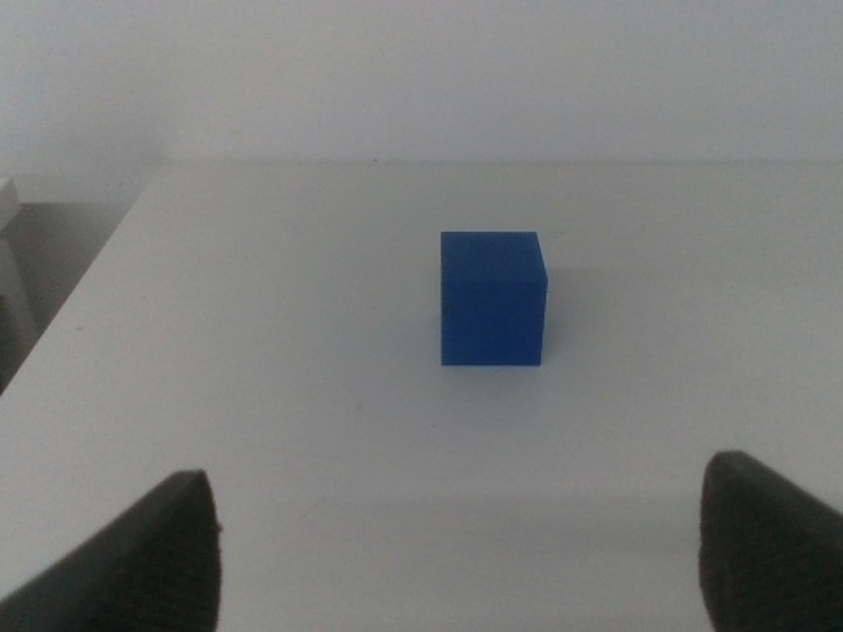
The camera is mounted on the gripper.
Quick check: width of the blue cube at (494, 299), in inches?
1.9 in
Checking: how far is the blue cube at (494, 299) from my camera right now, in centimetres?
37.2 cm
